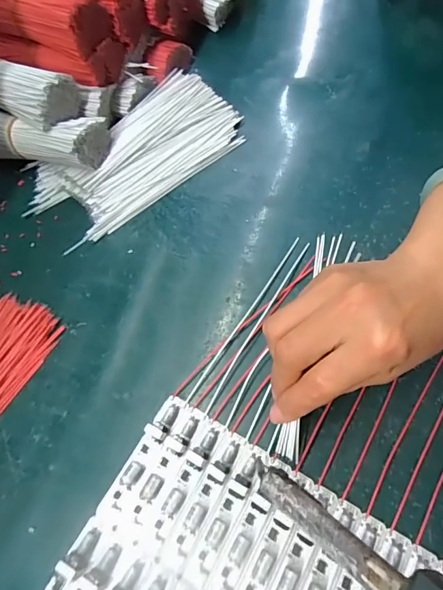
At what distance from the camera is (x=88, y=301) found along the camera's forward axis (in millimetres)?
328

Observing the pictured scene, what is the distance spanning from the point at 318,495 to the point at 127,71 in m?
0.367

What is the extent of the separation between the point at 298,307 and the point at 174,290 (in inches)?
4.50

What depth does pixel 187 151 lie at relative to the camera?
0.362 metres

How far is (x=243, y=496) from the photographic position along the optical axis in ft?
0.864

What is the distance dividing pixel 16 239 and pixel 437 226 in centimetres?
31.8

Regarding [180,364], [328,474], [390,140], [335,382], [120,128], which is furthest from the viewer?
[120,128]

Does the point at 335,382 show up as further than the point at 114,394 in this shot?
No

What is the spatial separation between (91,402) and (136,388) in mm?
29

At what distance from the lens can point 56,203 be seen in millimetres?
367

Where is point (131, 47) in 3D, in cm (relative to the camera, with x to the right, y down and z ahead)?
(-7.8, -22.3, 36.5)

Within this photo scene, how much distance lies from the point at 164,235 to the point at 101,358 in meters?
0.101

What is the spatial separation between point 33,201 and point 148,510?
254mm

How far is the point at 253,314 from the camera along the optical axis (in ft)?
0.990

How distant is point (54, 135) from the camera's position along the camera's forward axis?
33.7cm

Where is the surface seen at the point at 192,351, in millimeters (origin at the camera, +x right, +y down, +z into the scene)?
(-17, 36, 302)

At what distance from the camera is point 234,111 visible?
0.369 m

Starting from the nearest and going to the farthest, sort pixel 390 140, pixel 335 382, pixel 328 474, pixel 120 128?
pixel 335 382 → pixel 328 474 → pixel 390 140 → pixel 120 128

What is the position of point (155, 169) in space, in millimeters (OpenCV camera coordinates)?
(-54, -109, 357)

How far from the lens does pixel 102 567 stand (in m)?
0.259

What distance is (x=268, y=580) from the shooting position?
0.243m

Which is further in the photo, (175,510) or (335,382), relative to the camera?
(175,510)

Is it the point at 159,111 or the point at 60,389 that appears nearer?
the point at 60,389
